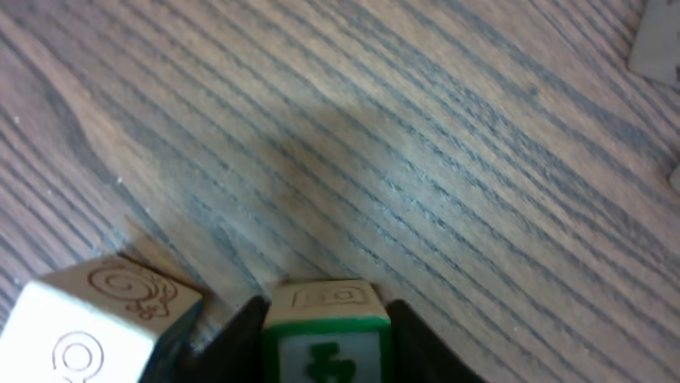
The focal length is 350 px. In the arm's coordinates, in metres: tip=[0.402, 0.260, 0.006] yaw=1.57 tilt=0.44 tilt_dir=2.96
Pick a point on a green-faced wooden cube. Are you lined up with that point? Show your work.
Green-faced wooden cube: pixel (323, 313)
Spot straight below the gripper: (336, 316)
Error right in the image: about -0.004 m
Error up in the image: about 0.006 m
Image right, in the arm's axes = (cos(yaw), sin(yaw)) = (cos(1.57), sin(1.57)) = (0.001, 1.000)
Image up, in the arm's axes = (-sin(yaw), cos(yaw)) = (-1.000, 0.001)
Move = error right * image right + error up * image up = -0.004 * (0.001, 1.000) + 0.006 * (-1.000, 0.001) = (-0.006, -0.004) m
Goal = tip + move = (0.402, 0.260) + (-0.006, -0.004) = (0.396, 0.256) m
Length of the move = sqrt((-0.006)^2 + (-0.004)^2) = 0.007 m
Lined up (within 0.02 m)? 0.007 < 0.02, so yes
